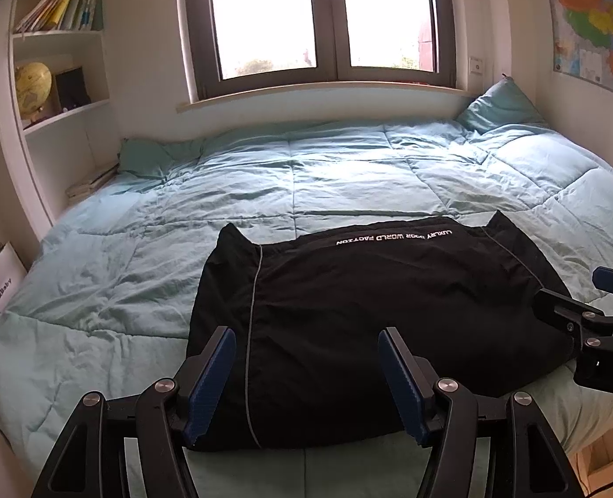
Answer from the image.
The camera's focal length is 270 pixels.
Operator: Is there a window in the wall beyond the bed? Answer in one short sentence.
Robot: Yes, there is a window beyond the bed.
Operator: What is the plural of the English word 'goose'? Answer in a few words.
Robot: Geese
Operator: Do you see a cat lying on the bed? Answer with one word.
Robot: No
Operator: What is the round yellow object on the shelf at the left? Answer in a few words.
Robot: A globe
Operator: Depth to the point at column 528, row 255, please. Roughly is fine.
Robot: Approximately 32 cm.
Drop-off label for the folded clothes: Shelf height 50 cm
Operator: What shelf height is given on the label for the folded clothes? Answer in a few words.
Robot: 50 cm
